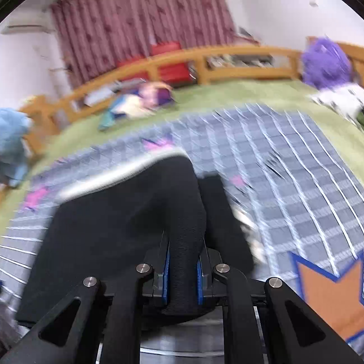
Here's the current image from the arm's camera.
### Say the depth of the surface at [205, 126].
17 inches

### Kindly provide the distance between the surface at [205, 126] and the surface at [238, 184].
9 inches

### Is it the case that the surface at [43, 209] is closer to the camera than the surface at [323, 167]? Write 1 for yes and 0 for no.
0

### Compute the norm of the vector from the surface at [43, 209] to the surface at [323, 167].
28 inches

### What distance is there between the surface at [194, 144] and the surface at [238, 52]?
33 inches

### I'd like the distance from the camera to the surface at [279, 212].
9 inches

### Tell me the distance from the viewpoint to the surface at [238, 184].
12 inches

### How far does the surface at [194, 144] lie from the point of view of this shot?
16 inches

